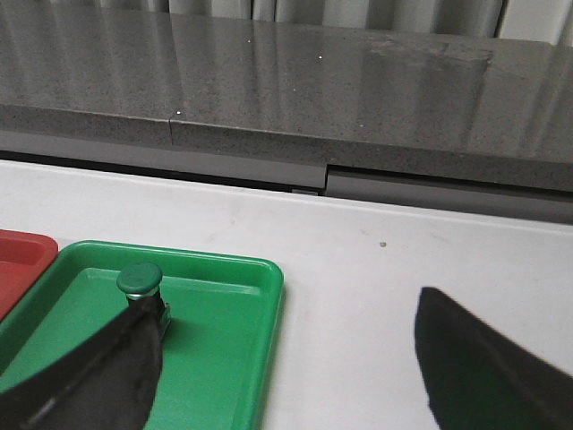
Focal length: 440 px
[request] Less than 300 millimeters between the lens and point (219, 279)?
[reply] no
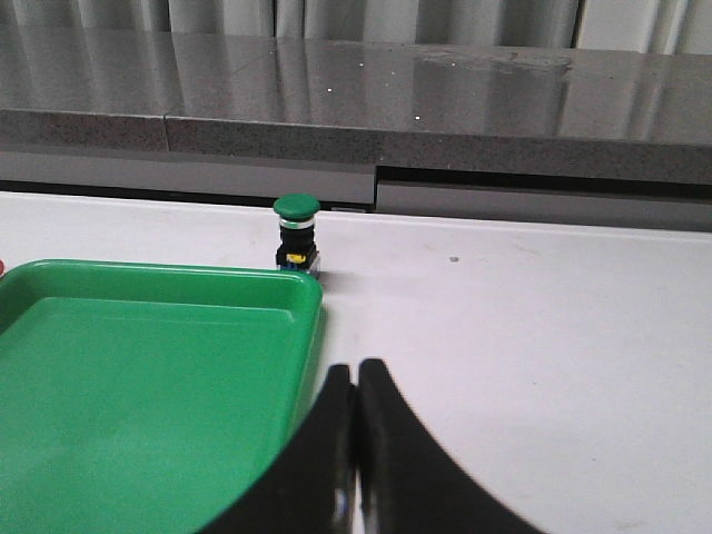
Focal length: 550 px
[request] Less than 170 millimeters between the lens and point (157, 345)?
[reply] no
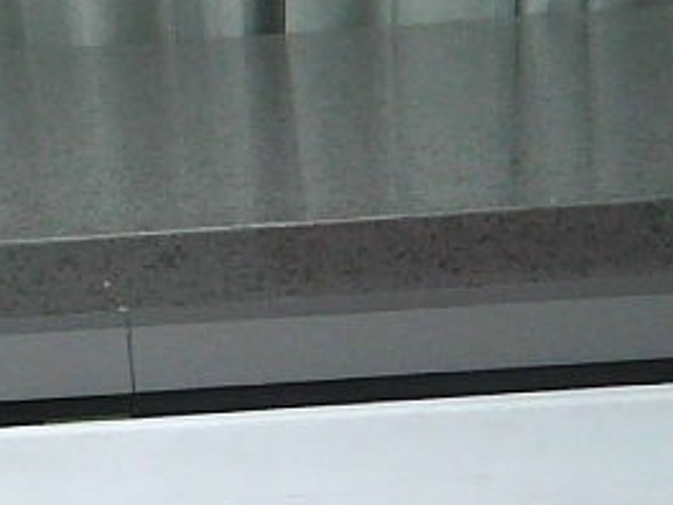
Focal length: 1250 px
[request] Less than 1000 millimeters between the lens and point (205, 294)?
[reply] yes
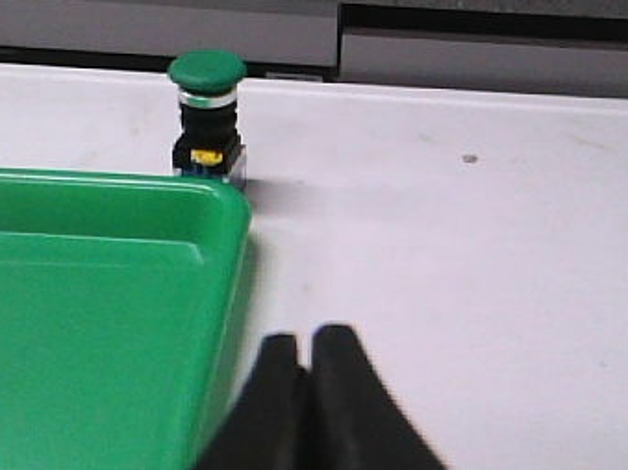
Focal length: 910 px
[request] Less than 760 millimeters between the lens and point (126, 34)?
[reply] yes
